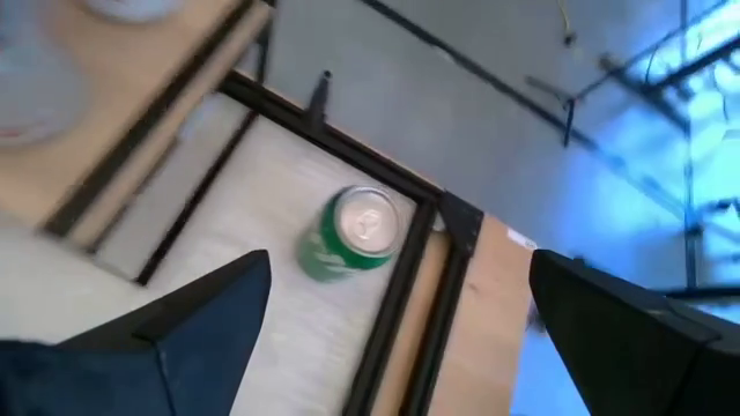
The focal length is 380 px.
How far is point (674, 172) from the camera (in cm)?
213.3
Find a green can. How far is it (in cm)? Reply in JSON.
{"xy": [350, 240], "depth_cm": 26.4}
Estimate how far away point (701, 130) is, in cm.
232.7
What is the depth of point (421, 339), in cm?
38.4
